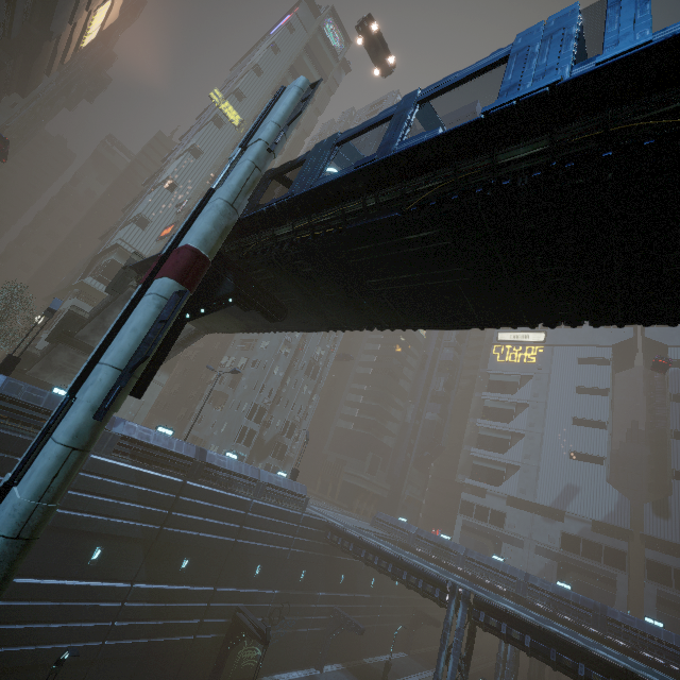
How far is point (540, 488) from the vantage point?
5753 cm

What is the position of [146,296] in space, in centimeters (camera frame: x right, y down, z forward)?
(-505, -112, 885)

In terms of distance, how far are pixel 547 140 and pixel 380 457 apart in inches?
2527

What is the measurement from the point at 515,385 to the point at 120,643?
69884mm

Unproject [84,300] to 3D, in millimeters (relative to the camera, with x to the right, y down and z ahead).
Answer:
(-28278, -4409, 37625)

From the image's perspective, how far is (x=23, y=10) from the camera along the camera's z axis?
100 ft

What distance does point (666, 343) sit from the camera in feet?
189

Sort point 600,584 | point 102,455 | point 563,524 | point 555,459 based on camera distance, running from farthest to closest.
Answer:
point 555,459, point 563,524, point 600,584, point 102,455

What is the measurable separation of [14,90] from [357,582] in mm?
73388

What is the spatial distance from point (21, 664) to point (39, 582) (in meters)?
3.67

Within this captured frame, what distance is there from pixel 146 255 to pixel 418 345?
55.0m

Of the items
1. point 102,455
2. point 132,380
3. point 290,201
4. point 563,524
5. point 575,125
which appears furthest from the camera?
point 563,524

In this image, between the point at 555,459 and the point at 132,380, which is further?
the point at 555,459

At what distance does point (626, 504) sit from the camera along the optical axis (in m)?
50.5

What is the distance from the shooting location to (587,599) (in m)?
30.3

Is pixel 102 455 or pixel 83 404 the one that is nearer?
pixel 83 404

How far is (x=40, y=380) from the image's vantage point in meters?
24.5

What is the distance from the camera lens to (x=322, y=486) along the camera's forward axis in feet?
205

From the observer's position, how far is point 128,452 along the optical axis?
66.2 ft

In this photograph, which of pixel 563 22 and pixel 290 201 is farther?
pixel 290 201

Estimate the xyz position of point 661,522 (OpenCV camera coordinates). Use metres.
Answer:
(44.81, 25.41, 47.41)

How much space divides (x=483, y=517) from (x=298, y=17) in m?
89.9

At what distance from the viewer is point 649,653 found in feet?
86.9
